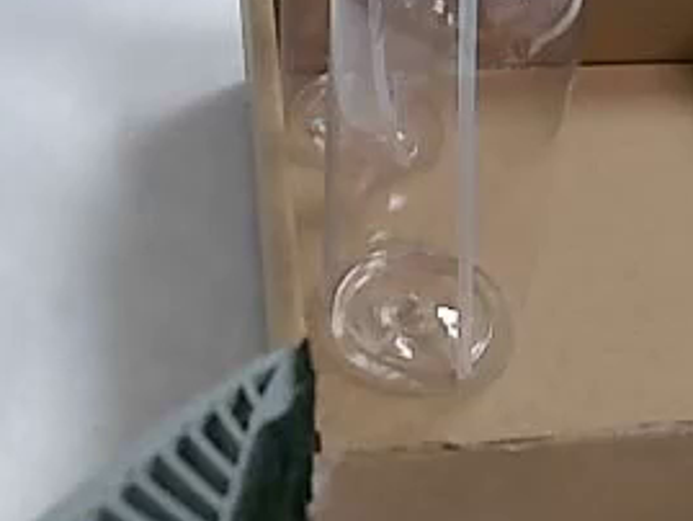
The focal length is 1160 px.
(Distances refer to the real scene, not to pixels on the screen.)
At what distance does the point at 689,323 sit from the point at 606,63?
111 mm

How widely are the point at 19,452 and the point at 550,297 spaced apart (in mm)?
128

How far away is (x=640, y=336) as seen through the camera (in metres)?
0.283

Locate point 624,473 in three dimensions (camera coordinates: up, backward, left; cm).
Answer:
(-3.7, -20.9, -4.9)

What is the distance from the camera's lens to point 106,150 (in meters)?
0.322

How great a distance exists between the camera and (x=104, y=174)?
31.5 centimetres

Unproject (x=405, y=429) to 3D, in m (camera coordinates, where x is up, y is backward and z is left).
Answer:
(-0.038, -0.269, -0.014)

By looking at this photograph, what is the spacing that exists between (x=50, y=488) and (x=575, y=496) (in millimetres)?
107

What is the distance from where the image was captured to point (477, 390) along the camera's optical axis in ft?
0.902

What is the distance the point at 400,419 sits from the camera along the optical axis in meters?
0.272

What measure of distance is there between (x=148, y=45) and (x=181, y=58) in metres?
0.012

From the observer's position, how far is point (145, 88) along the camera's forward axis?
342mm

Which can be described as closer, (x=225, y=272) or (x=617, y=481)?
(x=617, y=481)

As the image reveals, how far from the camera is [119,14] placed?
14.62 inches

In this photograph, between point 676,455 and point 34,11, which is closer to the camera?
point 676,455

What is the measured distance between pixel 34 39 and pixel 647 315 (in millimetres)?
203

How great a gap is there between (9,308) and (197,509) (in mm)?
191

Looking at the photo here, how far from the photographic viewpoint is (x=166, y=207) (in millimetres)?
307

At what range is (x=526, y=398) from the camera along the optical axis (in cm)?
27.3

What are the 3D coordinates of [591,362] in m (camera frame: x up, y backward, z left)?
(-0.024, -0.278, -0.058)
